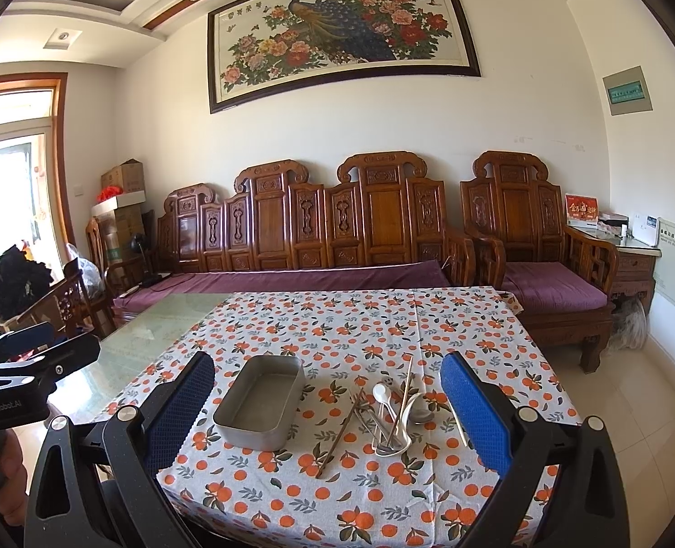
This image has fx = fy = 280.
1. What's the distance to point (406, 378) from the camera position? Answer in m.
0.529 meters
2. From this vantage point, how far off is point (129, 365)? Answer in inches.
24.0 inches
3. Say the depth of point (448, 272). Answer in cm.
134.0 centimeters
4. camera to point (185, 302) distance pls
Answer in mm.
1038 millimeters
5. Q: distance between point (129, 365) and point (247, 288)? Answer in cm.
86.6 centimeters
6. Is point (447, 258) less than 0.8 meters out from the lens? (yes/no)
No
